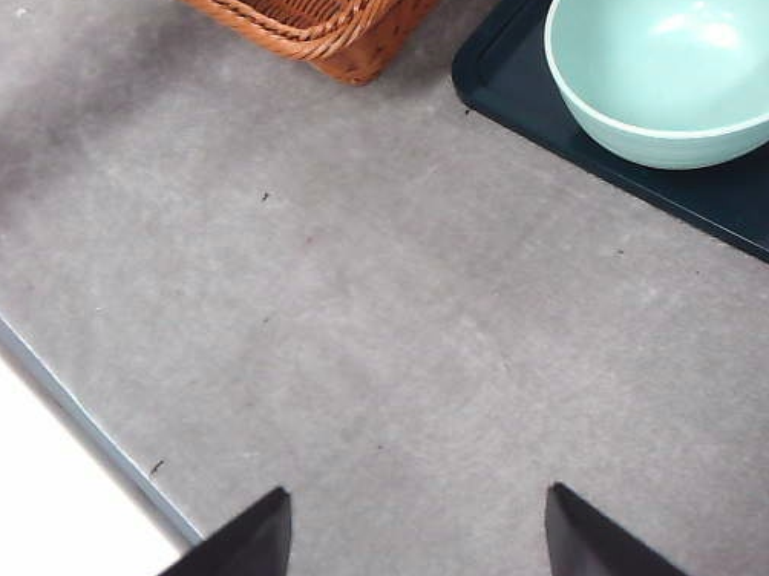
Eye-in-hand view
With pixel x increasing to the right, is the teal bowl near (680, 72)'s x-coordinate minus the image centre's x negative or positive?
positive
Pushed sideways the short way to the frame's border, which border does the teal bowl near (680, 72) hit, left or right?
right
